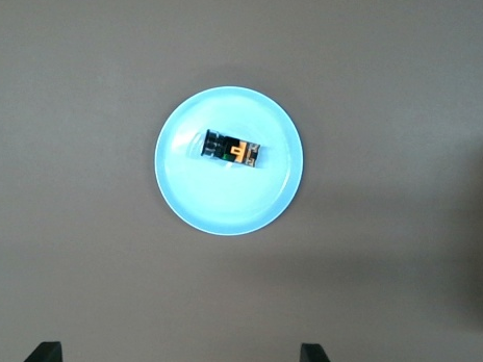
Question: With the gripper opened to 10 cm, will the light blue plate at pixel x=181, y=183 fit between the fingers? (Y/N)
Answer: N

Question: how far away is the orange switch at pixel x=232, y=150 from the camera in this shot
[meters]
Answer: Estimated at 0.484 m.

